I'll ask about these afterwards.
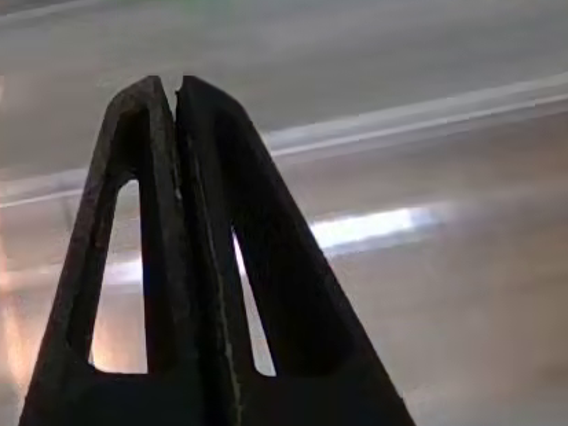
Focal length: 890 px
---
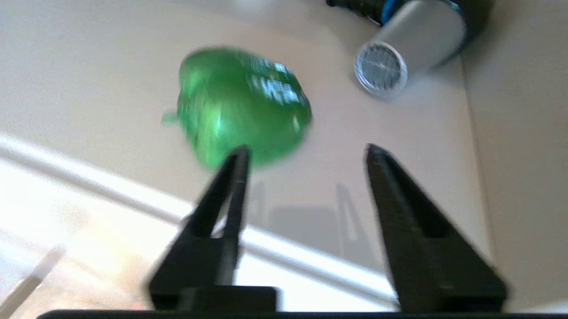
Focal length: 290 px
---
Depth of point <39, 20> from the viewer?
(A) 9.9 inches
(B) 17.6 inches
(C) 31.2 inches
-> A
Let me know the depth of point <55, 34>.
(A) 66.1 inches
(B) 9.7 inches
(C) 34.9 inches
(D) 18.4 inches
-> B
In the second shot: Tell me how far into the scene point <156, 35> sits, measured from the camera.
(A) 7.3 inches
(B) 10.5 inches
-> B
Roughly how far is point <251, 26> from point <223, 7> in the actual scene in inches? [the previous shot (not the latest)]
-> 0.4 inches
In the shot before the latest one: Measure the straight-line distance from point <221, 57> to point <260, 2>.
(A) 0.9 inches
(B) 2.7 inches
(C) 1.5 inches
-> A
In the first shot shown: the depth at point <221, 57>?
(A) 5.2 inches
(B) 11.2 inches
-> B
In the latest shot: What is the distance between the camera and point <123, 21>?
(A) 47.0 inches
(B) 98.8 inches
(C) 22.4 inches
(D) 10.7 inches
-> D
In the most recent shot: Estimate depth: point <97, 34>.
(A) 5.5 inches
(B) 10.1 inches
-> B
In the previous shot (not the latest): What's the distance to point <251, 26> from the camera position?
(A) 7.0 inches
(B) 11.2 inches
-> B
